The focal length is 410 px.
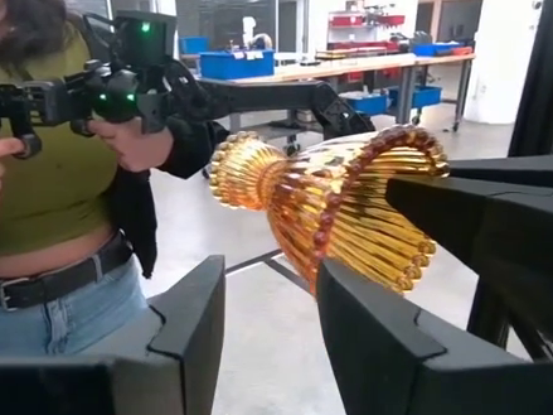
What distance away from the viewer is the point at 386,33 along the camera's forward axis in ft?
18.373

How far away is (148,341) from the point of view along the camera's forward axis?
6.1cm

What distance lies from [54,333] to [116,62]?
1.568 ft

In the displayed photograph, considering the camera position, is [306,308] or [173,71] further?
[306,308]

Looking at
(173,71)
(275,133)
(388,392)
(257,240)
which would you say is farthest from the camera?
(275,133)

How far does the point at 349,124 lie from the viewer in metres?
0.666

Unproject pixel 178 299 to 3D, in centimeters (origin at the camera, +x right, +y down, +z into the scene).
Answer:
(-1.9, 1.7, 7.6)

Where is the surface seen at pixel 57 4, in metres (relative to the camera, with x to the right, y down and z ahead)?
(-0.332, -0.308, 0.584)

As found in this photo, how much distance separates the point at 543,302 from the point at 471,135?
5816mm

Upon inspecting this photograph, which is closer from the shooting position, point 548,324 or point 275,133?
point 548,324

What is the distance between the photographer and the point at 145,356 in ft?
0.185

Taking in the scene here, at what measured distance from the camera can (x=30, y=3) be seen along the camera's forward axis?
55.6cm

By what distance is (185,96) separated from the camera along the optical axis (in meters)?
0.535

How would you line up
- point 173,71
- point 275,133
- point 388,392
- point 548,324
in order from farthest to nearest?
1. point 275,133
2. point 173,71
3. point 548,324
4. point 388,392

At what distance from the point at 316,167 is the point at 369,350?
0.243ft

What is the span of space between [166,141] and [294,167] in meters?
0.463

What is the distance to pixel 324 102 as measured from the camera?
659 millimetres

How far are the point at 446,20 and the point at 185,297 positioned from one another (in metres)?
6.680

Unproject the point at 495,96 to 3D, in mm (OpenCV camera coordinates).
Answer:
(2894, -1475, 5687)

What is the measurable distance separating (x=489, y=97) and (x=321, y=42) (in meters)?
2.374

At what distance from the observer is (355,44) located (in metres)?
5.539

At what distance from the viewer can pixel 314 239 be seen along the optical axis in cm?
12.4

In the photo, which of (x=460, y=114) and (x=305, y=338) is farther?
(x=460, y=114)
